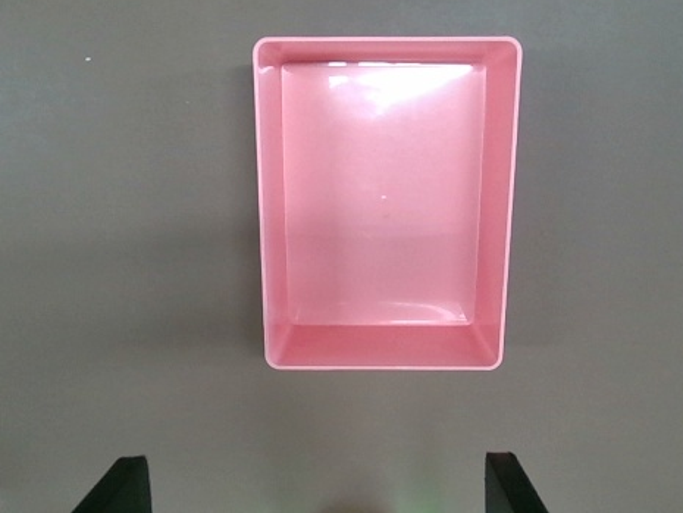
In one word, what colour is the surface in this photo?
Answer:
Grey
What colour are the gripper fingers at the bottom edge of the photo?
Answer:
Black or very dark
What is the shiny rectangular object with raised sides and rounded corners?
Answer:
It is an empty open bin or tray that looks like plastic.
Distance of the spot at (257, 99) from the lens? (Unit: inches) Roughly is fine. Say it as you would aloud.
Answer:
twenty-one inches
